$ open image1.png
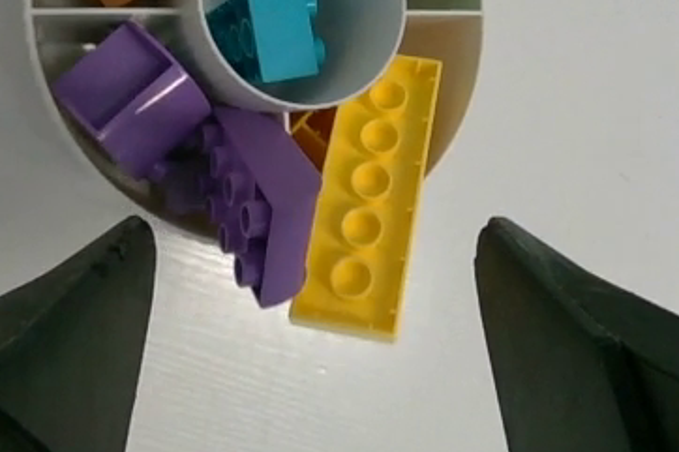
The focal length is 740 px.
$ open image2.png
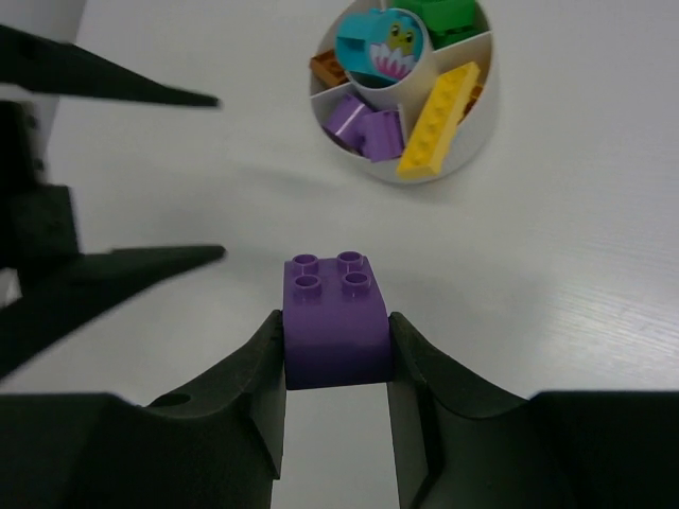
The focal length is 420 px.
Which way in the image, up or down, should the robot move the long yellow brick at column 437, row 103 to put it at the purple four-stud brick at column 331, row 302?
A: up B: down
B
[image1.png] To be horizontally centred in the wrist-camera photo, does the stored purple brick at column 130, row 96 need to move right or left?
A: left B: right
B
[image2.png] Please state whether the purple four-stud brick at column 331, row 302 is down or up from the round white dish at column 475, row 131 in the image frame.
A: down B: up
A
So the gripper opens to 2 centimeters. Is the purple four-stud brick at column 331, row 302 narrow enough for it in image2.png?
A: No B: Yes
A
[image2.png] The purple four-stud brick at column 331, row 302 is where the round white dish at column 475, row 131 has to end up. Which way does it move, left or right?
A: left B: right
A
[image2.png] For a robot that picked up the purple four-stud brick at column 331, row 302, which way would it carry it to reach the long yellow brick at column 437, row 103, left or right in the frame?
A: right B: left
A
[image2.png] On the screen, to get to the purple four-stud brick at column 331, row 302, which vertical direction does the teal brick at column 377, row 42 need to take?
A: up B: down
B
